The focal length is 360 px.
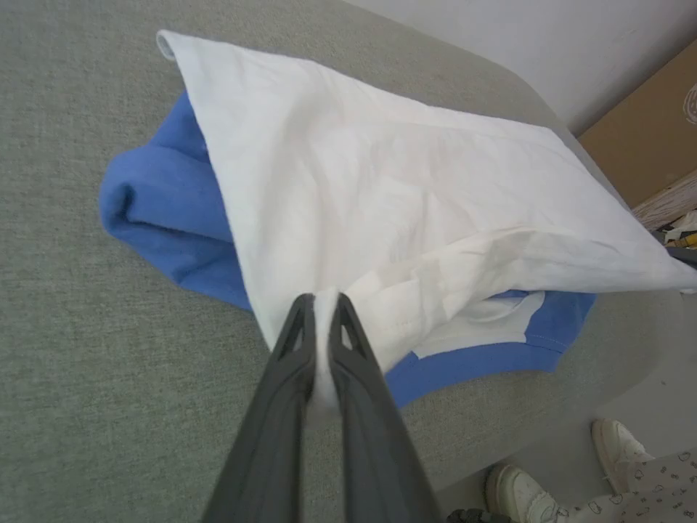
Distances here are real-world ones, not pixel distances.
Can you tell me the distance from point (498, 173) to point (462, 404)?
162 mm

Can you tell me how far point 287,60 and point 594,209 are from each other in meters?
0.241

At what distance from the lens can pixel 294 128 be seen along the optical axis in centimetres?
17.0

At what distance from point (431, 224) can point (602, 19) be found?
2.813 ft

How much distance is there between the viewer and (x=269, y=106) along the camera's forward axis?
0.165m

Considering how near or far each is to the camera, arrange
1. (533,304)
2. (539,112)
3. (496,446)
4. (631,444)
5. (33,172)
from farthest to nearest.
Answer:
(631,444)
(539,112)
(533,304)
(496,446)
(33,172)

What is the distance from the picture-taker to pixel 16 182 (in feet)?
0.457

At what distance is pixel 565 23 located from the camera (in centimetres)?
70.9

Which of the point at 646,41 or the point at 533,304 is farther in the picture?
the point at 646,41

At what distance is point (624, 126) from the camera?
0.916 meters

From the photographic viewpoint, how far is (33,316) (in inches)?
5.11

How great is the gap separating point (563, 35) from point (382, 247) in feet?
2.791

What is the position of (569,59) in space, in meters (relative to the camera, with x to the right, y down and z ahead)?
(0.497, -0.454, 0.804)

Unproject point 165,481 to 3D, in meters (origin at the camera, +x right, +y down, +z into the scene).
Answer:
(-0.072, 0.087, 0.139)

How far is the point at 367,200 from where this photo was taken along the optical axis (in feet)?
0.603

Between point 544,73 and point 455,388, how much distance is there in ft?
2.878

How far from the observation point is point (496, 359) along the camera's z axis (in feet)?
0.775

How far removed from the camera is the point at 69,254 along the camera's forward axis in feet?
0.462

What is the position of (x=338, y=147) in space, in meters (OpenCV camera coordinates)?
(-0.006, -0.061, 0.192)

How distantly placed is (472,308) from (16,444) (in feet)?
0.730

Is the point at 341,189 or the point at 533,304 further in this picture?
the point at 533,304

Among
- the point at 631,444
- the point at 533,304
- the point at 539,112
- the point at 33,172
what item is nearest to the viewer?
the point at 33,172
